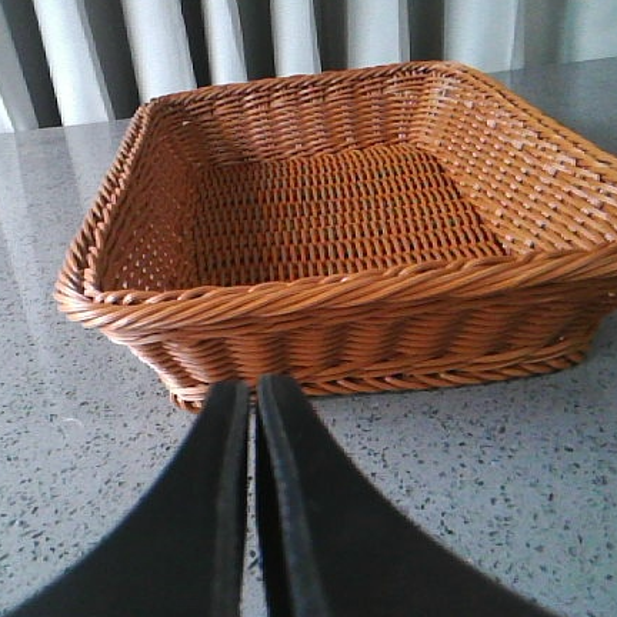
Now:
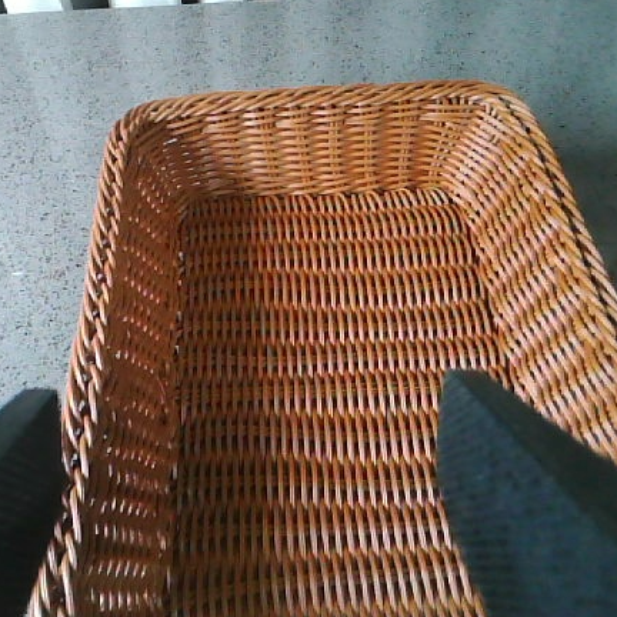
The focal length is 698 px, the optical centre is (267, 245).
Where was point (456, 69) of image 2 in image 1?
hidden
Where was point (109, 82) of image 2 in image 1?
hidden
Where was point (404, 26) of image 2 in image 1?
hidden
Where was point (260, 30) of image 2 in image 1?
hidden
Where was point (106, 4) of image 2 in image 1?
hidden
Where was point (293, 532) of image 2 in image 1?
hidden
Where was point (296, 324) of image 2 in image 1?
[292, 213]
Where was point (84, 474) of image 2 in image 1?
[111, 208]
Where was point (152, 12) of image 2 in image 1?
hidden
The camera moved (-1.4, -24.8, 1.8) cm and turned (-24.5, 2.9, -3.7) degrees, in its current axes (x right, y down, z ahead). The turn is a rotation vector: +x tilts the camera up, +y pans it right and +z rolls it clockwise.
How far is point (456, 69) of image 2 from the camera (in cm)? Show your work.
Same point in image 1: hidden, so can't triangulate
Estimated depth: about 54.6 cm
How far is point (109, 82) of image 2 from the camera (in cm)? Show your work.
Same point in image 1: hidden, so can't triangulate
Estimated depth: about 54.3 cm
